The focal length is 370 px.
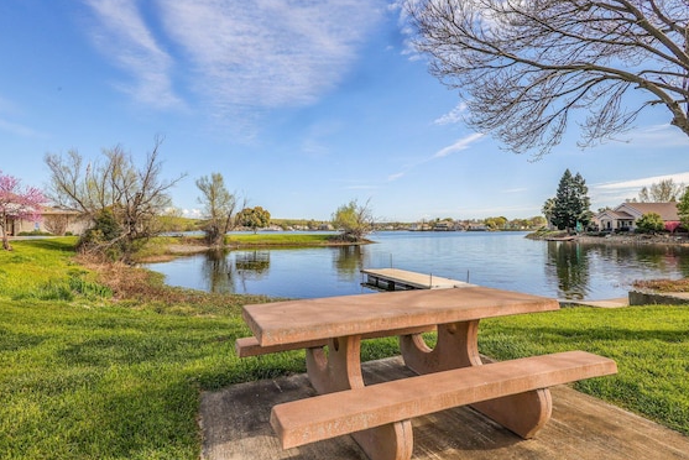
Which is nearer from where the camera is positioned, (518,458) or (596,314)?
(518,458)

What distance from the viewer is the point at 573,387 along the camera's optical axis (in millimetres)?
3231

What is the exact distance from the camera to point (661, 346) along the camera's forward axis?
4311 millimetres

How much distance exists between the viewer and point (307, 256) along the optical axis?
31.6 metres

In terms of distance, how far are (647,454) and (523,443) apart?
0.67 meters

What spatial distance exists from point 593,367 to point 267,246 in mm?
43709

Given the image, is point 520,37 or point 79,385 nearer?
point 79,385

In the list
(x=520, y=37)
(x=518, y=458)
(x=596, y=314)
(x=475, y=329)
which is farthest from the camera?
(x=596, y=314)

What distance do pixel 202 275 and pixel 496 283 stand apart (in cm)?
1516

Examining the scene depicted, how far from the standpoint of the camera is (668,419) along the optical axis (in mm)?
2641

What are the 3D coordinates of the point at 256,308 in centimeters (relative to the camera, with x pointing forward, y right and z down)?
(263, -64, 57)

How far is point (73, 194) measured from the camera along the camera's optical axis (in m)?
21.8

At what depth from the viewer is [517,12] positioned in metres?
5.28

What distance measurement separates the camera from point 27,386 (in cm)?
290

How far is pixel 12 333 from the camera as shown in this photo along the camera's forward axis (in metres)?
4.35

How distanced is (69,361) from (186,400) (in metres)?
1.69

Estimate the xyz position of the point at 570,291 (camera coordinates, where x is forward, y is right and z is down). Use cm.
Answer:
(1561, 929, 253)

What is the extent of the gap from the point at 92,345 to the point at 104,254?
748 inches

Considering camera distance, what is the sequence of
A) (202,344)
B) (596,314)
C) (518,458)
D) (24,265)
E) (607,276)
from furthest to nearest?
1. (607,276)
2. (24,265)
3. (596,314)
4. (202,344)
5. (518,458)

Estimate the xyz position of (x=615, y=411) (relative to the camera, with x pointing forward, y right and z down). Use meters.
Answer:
(2.79, 1.98, 1.33)

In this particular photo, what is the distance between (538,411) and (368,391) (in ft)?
3.60

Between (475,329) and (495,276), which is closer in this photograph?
(475,329)

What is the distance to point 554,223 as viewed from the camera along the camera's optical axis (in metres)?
59.7
